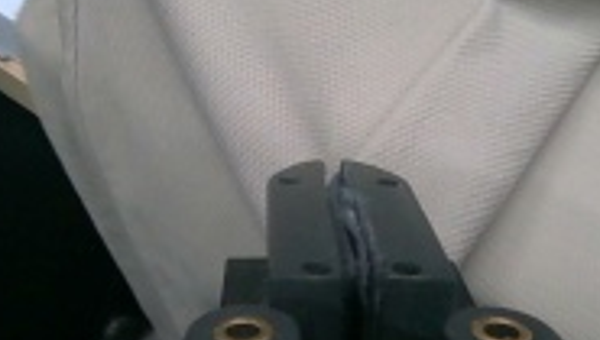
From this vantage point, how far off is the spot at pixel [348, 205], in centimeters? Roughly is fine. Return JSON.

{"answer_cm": 10}

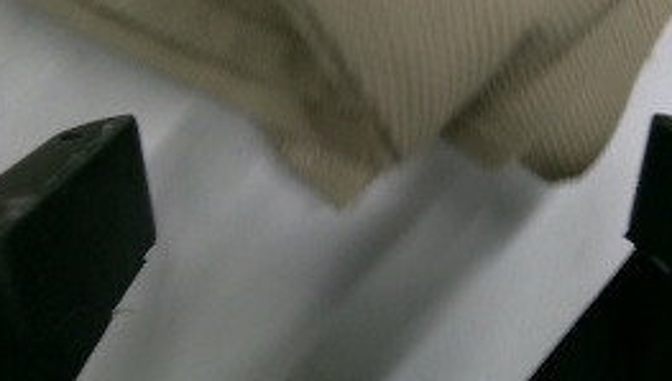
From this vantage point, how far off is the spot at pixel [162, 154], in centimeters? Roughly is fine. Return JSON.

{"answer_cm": 10}

